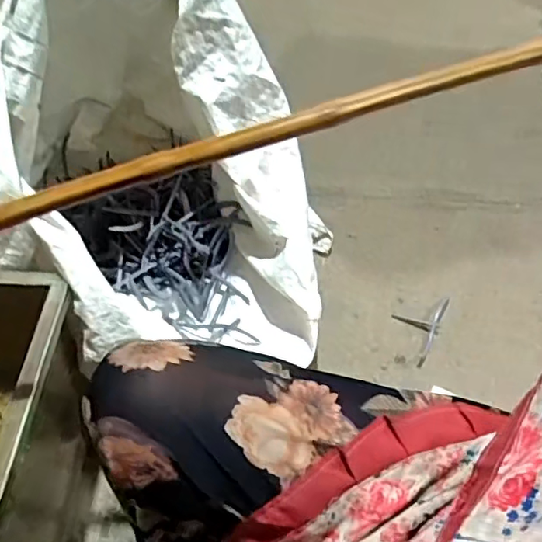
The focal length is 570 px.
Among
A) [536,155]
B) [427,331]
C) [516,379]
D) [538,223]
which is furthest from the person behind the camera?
[536,155]

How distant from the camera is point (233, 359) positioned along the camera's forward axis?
15.37 inches

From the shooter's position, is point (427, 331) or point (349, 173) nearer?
point (427, 331)

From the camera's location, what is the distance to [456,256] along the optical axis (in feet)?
3.74

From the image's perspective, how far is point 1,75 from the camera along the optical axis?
0.67 metres

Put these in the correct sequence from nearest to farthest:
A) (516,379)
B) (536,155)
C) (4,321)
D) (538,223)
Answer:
(4,321), (516,379), (538,223), (536,155)

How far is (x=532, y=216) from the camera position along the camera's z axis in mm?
1231

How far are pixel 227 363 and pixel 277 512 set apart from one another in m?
0.11

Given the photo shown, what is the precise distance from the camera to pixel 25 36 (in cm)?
66.9

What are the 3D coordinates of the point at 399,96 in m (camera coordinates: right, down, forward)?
(0.097, -0.127, 0.450)

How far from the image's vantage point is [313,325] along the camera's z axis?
0.82 meters

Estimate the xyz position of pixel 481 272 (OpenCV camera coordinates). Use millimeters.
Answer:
(411, 10, 1115)

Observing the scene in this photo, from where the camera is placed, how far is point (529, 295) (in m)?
1.07

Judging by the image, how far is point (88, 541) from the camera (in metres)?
0.73

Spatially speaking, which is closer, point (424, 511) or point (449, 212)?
point (424, 511)

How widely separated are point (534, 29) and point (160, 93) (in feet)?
4.08

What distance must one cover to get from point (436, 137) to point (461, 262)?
0.39 m

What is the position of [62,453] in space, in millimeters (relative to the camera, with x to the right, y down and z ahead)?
(-293, 259, 785)

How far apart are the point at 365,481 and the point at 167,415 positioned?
146mm

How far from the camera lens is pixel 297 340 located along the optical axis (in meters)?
0.86

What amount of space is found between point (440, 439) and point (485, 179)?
1002 mm

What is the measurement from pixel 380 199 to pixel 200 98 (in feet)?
1.81

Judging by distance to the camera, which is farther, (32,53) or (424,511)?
(32,53)
